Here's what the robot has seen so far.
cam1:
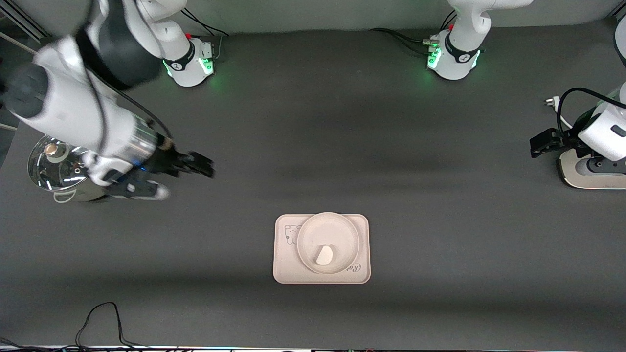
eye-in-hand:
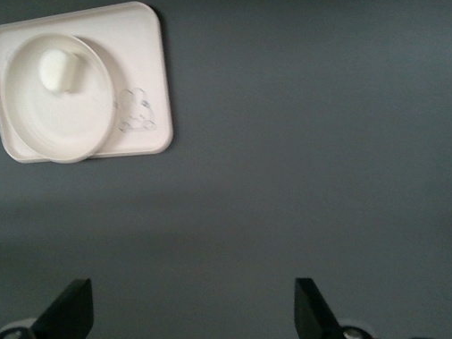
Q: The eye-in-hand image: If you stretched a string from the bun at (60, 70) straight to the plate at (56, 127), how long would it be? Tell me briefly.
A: From the bun at (60, 70) to the plate at (56, 127) it is 0.094 m.
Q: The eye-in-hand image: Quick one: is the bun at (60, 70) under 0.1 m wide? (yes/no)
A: yes
